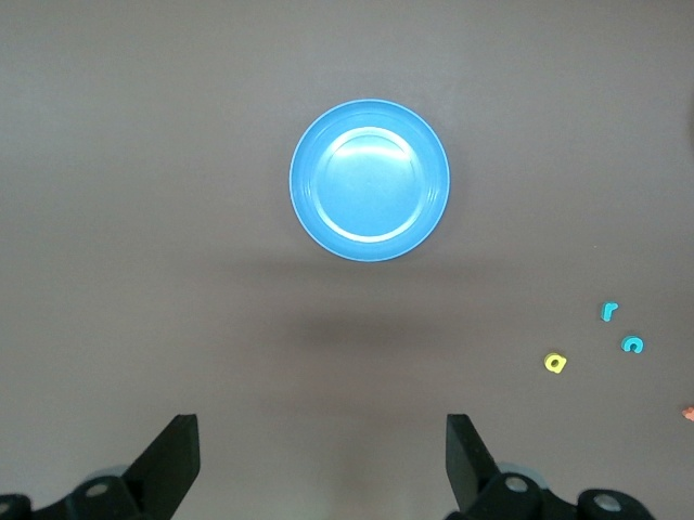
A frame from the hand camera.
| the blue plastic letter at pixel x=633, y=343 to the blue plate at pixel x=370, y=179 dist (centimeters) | 42 |
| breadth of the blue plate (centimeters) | 20 |
